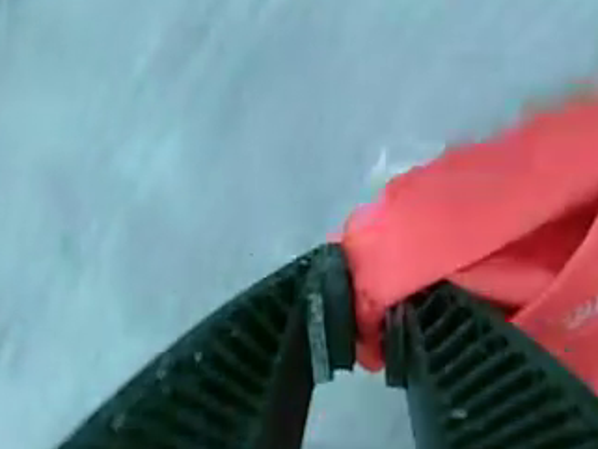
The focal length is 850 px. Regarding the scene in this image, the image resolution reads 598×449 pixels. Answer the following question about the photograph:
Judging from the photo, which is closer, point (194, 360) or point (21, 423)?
point (194, 360)

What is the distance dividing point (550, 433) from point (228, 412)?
35 millimetres

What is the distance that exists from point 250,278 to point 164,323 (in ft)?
0.10

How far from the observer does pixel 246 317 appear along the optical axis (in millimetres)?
118

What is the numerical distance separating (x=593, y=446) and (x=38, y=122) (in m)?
0.23

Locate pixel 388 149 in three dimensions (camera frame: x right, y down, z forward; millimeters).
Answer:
(29, -24, 272)

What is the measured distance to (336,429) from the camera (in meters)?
0.29

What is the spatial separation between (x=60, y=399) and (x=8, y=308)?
34 mm

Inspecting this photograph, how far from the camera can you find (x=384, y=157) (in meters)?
0.27

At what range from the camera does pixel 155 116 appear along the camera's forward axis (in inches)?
10.75

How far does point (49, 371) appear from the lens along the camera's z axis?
293 millimetres

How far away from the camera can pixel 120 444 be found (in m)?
0.10

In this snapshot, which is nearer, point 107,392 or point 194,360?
point 194,360

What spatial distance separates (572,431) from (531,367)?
0.01 m

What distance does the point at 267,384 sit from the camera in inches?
4.08

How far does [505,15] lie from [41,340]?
0.598 feet

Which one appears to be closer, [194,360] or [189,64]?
[194,360]

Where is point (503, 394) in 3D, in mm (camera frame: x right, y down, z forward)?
(24, 20, 98)

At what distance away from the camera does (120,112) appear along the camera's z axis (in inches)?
10.76

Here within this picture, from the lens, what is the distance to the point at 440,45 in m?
0.27

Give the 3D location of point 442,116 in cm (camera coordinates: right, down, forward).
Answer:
(4.6, -3.5, 26.9)
